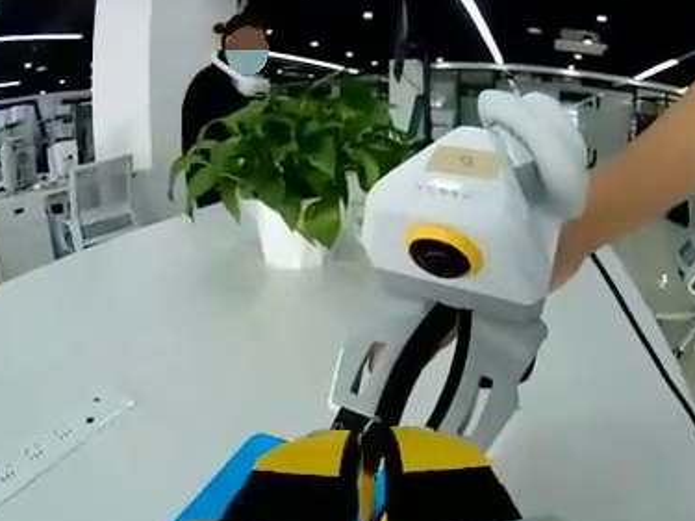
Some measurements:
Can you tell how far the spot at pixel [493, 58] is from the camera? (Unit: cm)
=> 487 cm
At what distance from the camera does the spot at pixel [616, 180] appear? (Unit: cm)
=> 18 cm
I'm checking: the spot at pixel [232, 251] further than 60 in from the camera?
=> No
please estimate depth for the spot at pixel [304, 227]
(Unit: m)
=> 0.59 m
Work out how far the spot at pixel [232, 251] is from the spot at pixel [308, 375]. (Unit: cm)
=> 46 cm
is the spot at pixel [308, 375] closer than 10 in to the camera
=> No
